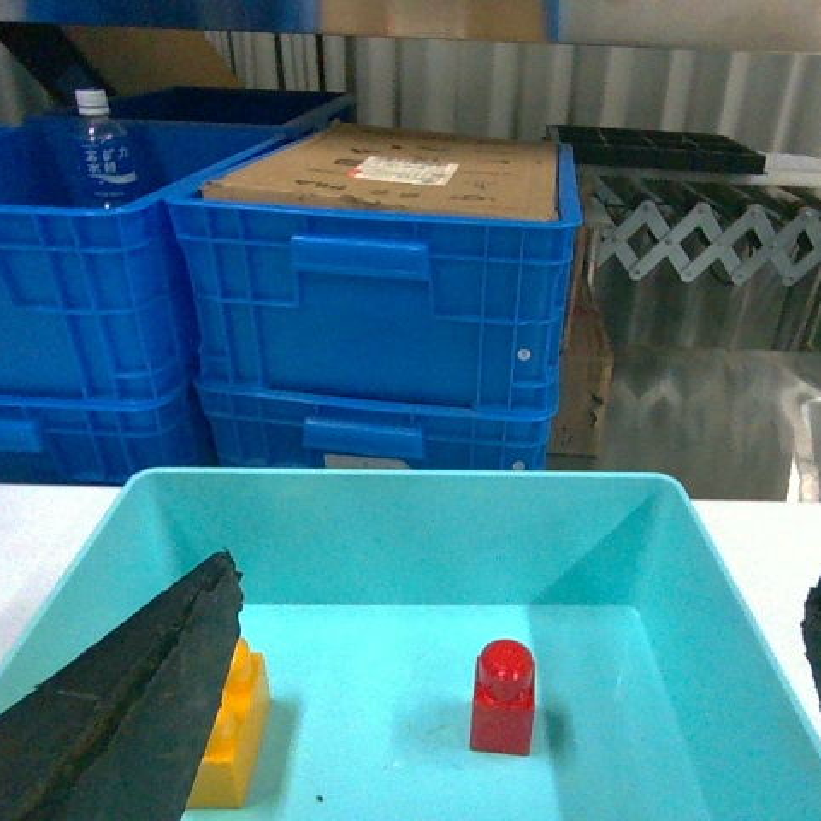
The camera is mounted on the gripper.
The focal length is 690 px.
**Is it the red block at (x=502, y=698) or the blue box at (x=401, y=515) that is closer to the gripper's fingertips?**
The red block.

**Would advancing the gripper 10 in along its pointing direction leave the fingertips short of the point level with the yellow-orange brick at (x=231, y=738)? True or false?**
False.

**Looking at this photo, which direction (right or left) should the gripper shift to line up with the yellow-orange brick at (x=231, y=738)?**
Left.

